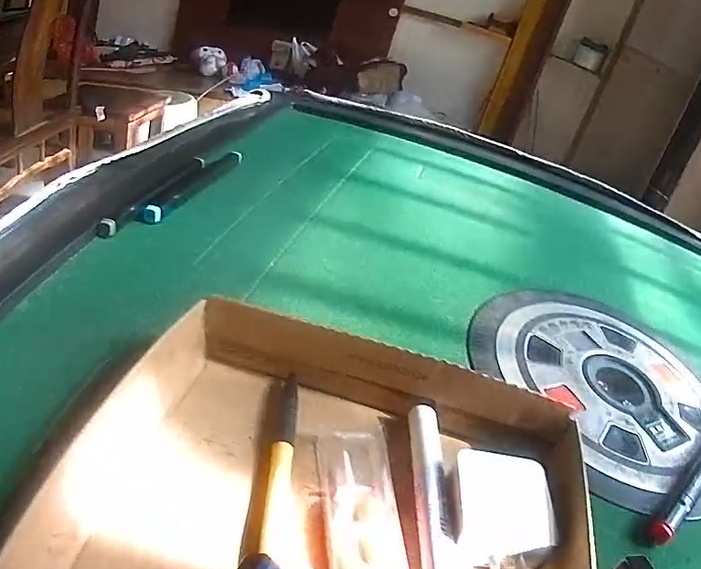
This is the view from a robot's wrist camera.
**In the actual world, the spot at pixel (360, 7) is how far from the spot at pixel (440, 153)? A rough figure will do. Say it as you would aloud.**
One hundred ninety-six centimetres.

**In the actual world, the spot at pixel (417, 100) is how far from the spot at pixel (109, 479)? A rough figure will do. Say it as you would aloud.**
Two hundred forty-two centimetres.

**In the actual world, the spot at pixel (659, 331) is how far from the spot at pixel (487, 52)? A rough figure will do. Say it as you would aloud.**
Two hundred eighteen centimetres.

**how far away is the spot at pixel (659, 331) from the camera in this shot
A rough figure will do. Say it as you would aloud.**
Forty-five centimetres.

**Now determine: the spot at pixel (109, 479) or the spot at pixel (487, 52), which is farther from the camera?**
The spot at pixel (487, 52).

